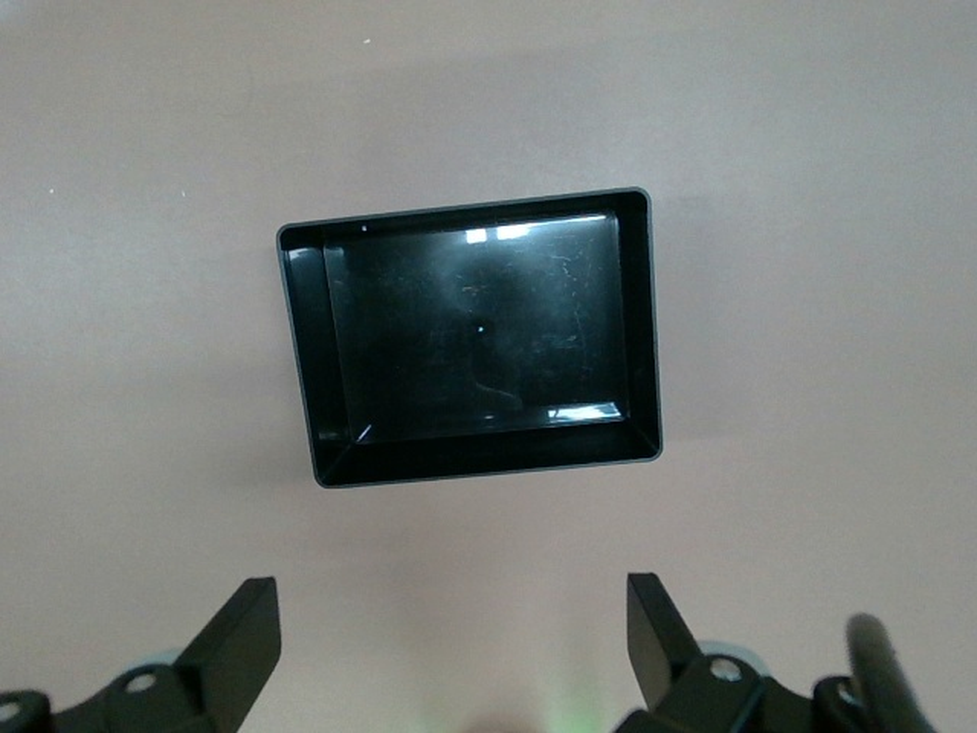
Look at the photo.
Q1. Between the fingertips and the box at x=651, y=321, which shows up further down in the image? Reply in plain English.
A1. The fingertips are further down in the image.

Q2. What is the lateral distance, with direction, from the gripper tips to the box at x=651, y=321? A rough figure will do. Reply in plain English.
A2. In the left-right direction, the box at x=651, y=321 is displaced from the claw by 6 in to the right.

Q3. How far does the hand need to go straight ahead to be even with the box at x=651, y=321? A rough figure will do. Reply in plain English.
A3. Measured along the approach axis, the fingertips are short of the box at x=651, y=321 by 15 in.

